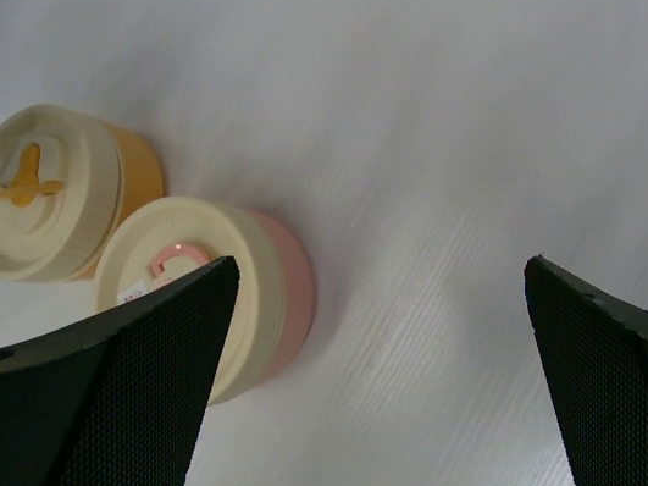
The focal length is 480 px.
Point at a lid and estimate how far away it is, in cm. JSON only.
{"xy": [57, 154], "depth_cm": 29.7}
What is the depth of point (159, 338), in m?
0.098
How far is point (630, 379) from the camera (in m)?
0.087
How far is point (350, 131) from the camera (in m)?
0.300
